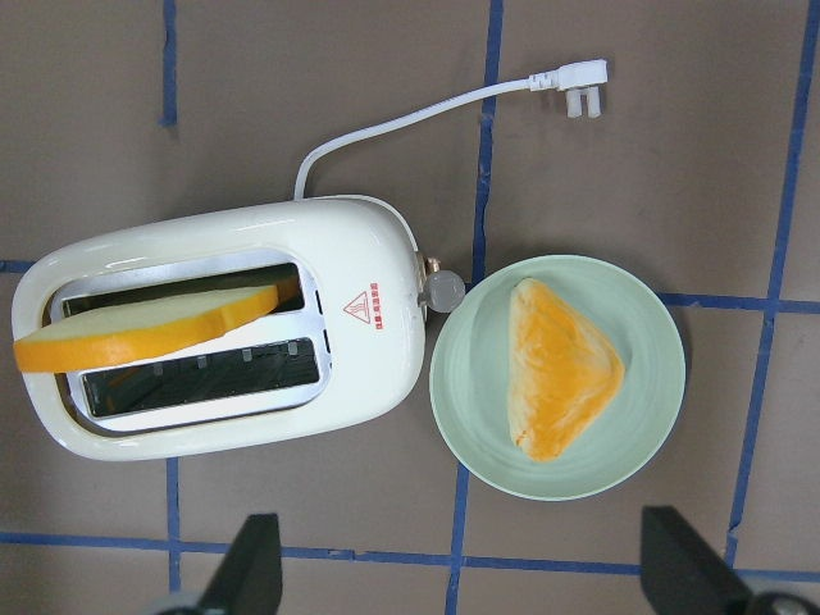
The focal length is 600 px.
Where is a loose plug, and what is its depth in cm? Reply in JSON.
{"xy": [578, 91], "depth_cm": 43.4}
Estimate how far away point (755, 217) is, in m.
0.467
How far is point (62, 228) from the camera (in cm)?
47.2
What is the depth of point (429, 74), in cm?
45.0
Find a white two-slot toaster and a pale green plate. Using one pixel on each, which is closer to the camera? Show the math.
White two-slot toaster: pixel (217, 244), depth ≈ 31.4 cm
Pale green plate: pixel (641, 441), depth ≈ 48.6 cm
Compare the depths: 31.4 < 48.6
Closer to the camera: white two-slot toaster
